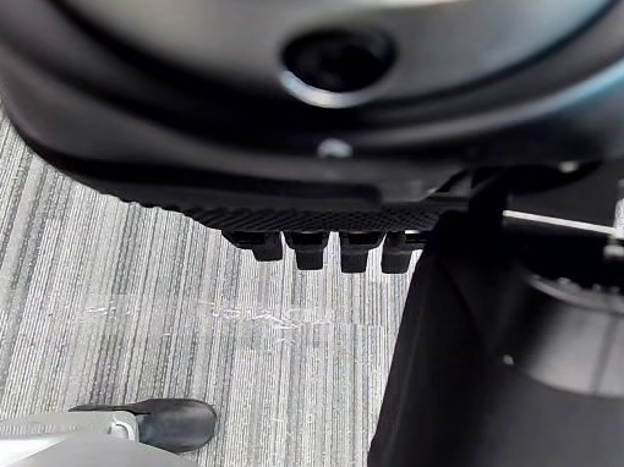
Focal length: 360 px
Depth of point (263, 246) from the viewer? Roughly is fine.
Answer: ~14 cm
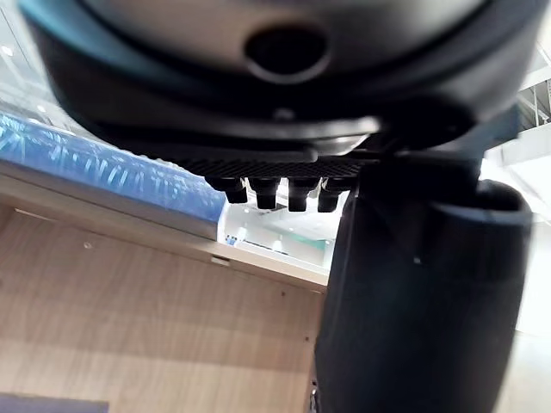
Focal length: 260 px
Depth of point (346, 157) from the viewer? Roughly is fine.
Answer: ~6 cm
